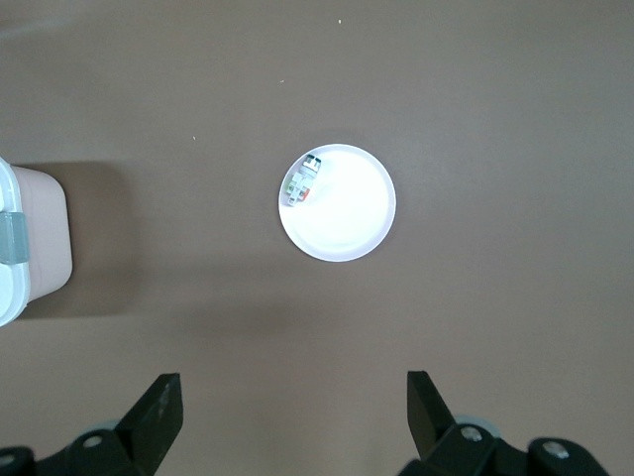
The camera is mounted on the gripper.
> So how far away from us is the spot at pixel (546, 274) in this picture (centimeters)? Round it. Don't use digits.
sixty-two centimetres
> Pick the farther one: the spot at pixel (135, 450) or the spot at pixel (250, 87).
the spot at pixel (250, 87)
> What's the 3D distance the pink plate at (347, 213) to the spot at pixel (250, 87) (centimeters)? Round it. Don't use digits.
twenty-five centimetres
> depth from camera for the pink plate at (347, 213)
Answer in centimeters. Round it. Don't use digits.
sixty-two centimetres
> Now find how far the spot at pixel (546, 274) is from the spot at pixel (366, 444). Answer in centimeters. Round it. Don't use digits.
forty-two centimetres
> How far is the spot at pixel (262, 304) away from the spot at pixel (446, 133) (centimeters)? Round it. Don't use digits.
forty-one centimetres
> Please determine whether the spot at pixel (163, 401) is closer to the camera than the spot at pixel (446, 133). Return a boolean.
true
